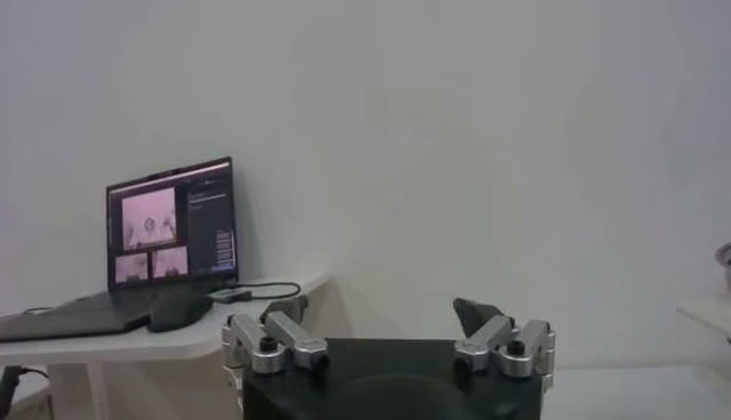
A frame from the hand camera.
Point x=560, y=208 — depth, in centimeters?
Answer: 59.6 centimeters.
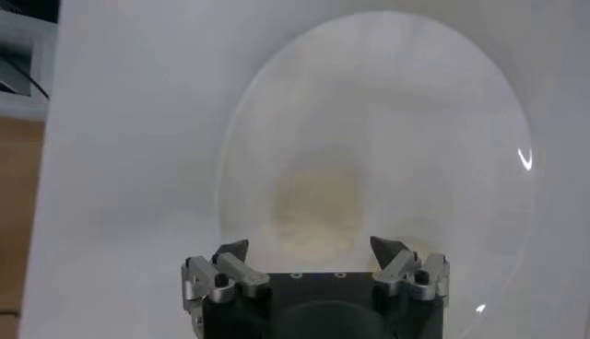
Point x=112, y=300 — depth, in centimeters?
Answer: 25.1 centimeters.
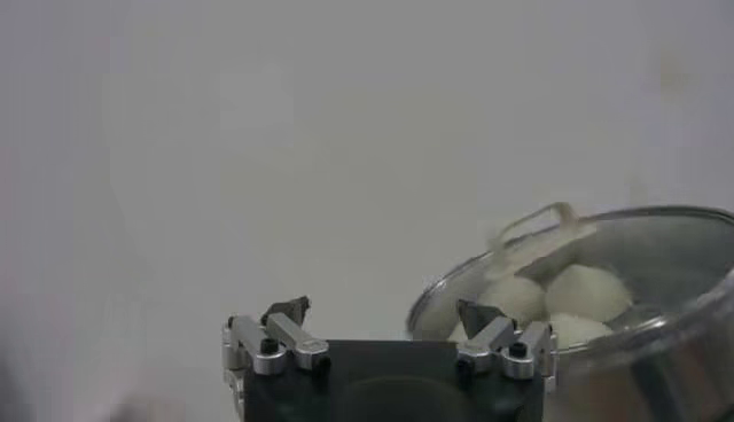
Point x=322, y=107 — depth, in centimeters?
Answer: 65.9 centimeters.
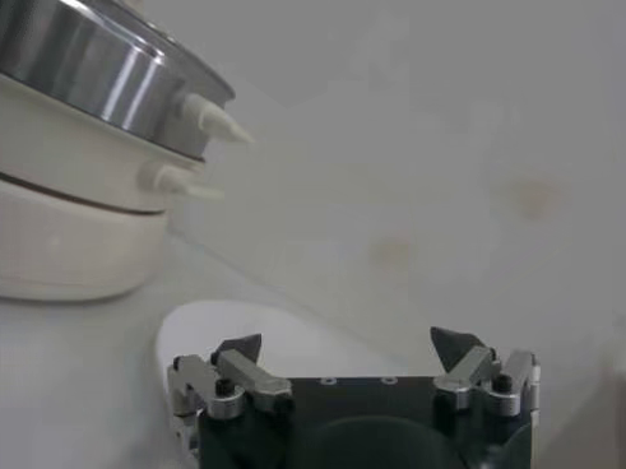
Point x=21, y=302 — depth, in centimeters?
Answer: 32.6 centimeters.
